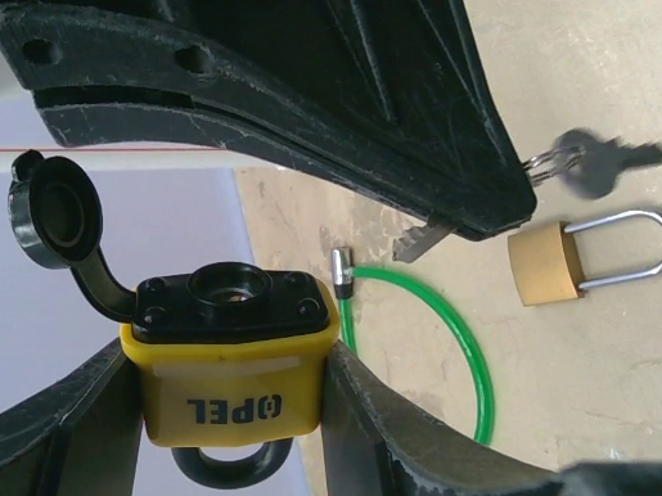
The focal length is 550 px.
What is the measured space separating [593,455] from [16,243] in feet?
2.189

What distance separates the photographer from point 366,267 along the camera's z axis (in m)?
0.605

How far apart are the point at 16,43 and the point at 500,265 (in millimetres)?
424

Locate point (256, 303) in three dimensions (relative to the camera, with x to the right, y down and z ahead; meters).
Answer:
(-0.017, 0.012, 0.120)

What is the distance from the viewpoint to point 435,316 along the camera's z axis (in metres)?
0.538

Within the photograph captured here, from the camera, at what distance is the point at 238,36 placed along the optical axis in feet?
0.407

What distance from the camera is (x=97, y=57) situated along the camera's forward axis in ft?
0.378

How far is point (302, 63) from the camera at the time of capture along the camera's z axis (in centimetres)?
12.6

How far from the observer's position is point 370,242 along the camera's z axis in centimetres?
60.6

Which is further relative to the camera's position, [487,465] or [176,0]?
[176,0]

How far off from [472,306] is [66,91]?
16.76 inches

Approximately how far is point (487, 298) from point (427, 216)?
37.5 cm

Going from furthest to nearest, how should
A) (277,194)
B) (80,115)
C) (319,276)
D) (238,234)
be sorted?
1. (238,234)
2. (277,194)
3. (319,276)
4. (80,115)

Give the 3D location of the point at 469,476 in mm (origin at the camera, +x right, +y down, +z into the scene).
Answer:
(16, 27, 66)

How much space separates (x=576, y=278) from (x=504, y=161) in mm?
316

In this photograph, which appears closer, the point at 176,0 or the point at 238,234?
the point at 176,0

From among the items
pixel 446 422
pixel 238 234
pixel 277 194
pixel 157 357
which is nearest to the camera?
pixel 157 357

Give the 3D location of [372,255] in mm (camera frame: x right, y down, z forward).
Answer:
(42, 8, 604)

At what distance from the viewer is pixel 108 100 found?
0.132 meters

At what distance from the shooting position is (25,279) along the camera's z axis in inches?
26.21

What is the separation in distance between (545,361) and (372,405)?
1.282 feet

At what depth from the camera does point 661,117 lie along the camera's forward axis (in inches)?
14.64

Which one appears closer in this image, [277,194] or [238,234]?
[277,194]
